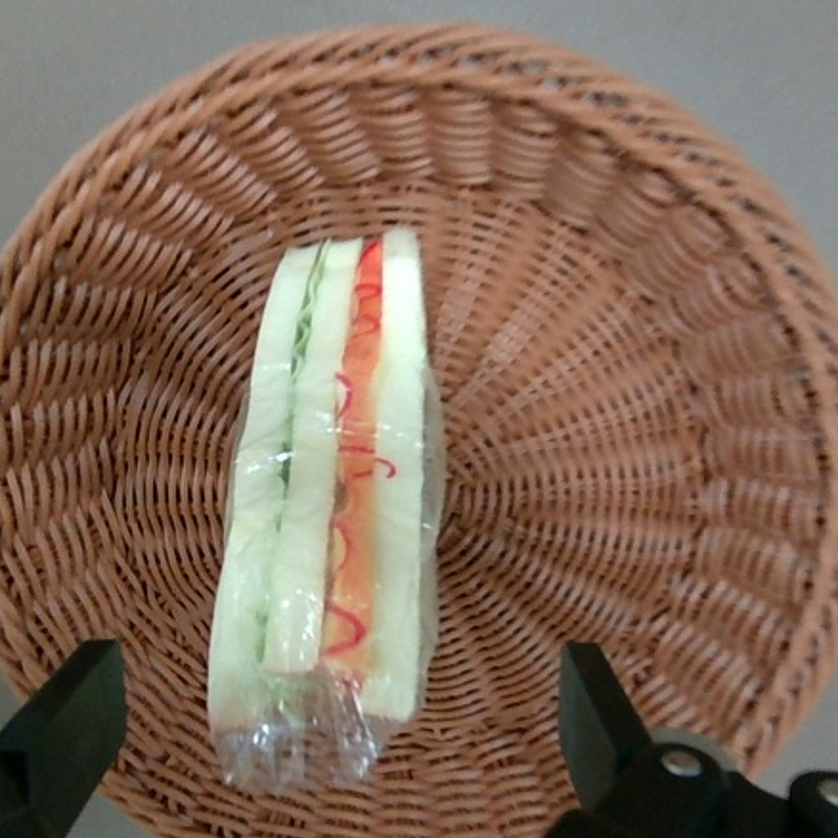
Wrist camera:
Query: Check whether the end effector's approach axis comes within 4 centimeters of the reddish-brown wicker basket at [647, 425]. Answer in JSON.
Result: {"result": false}
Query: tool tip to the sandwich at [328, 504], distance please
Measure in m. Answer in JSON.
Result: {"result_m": 0.036}
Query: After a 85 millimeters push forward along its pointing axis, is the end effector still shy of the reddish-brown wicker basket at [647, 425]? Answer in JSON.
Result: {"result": true}
